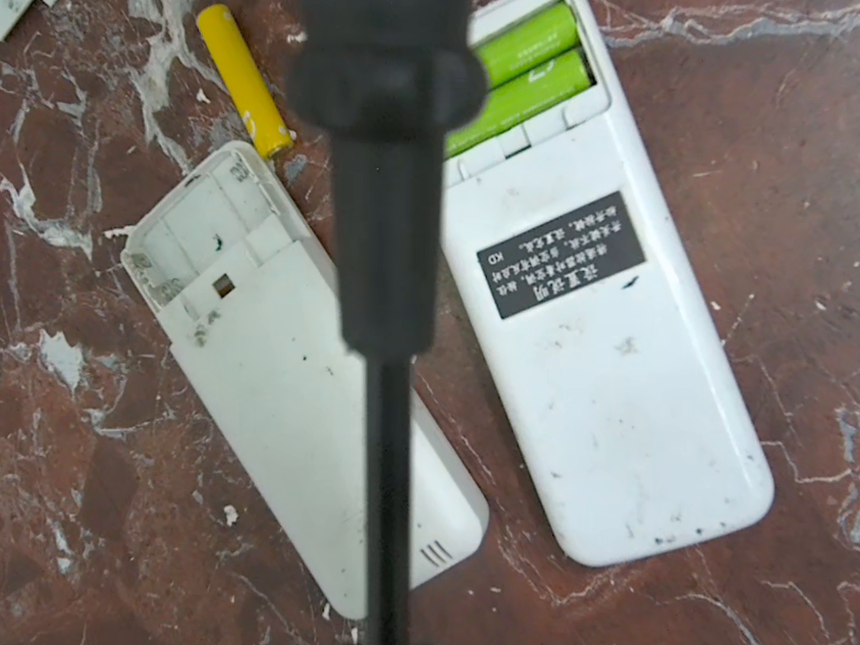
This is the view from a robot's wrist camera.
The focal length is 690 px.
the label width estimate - 1.7 cm
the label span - 3.6 cm
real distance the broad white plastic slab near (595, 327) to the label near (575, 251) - 1.8 cm
